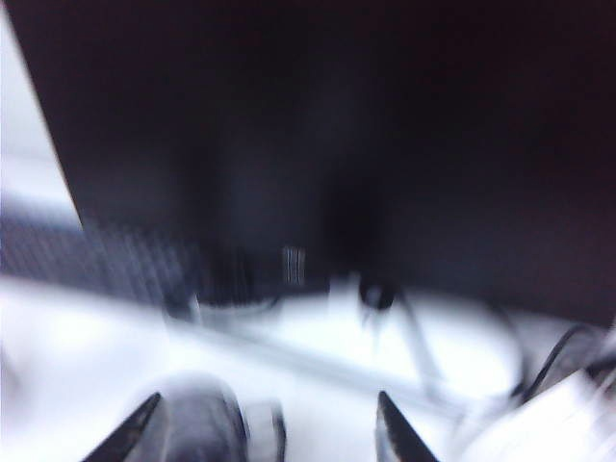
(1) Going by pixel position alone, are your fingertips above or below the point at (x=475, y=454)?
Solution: Above.
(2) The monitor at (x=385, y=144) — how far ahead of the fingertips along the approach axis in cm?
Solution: 24.2 centimetres.
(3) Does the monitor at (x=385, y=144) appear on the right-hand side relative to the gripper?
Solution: Yes.
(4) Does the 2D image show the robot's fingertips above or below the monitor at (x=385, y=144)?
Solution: Below.
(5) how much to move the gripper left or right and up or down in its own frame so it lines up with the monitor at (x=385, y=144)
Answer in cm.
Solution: Right: 5.6 centimetres, down: 3.2 centimetres.
